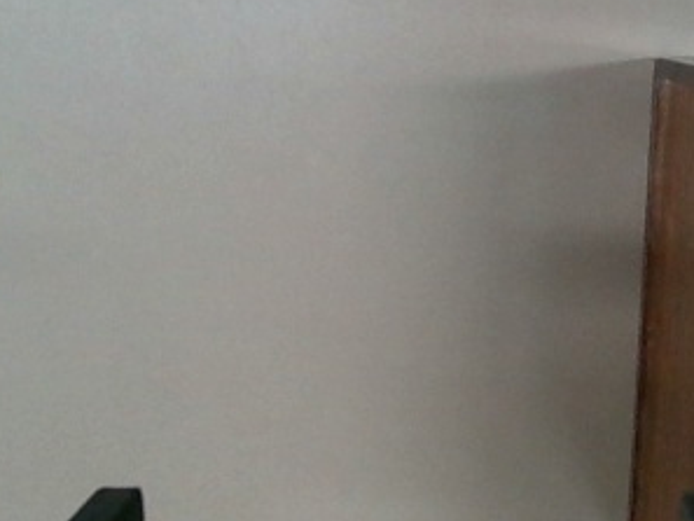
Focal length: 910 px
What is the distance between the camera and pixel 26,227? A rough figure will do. 0.64 m
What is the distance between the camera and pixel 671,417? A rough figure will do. 0.49 m
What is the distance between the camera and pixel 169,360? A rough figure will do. 0.65 m
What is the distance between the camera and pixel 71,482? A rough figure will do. 0.68 m
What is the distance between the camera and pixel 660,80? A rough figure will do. 0.54 m
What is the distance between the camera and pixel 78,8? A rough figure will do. 0.60 m
